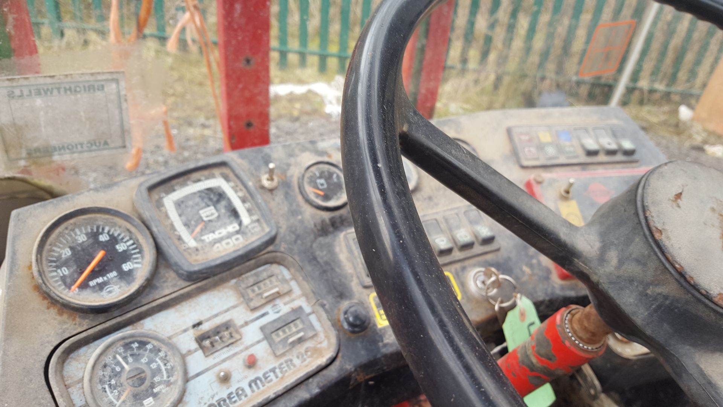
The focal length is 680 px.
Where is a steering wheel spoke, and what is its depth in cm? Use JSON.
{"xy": [493, 194], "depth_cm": 36.3}
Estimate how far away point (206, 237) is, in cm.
47.4
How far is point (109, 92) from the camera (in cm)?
49.4
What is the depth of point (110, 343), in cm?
42.4
